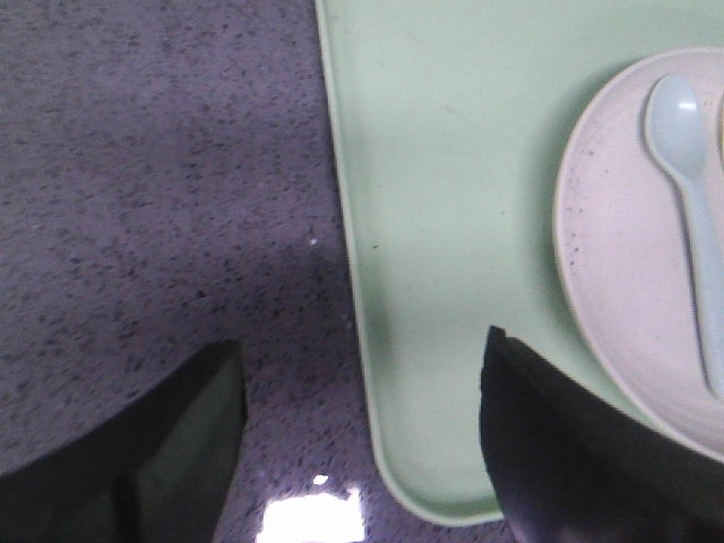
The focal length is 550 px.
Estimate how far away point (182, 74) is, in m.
0.246
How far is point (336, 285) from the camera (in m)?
0.241
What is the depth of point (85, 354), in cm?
21.6
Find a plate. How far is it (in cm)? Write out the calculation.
Location: (619, 234)
Opposite edges: (639, 62), (639, 406)
Size in pixels = 406 - 62 = 344 px
Actual size ~ 16.1 cm
Distance = focal length * actual size / size in pixels = 550 * 16.1 / 344 = 25.7 cm
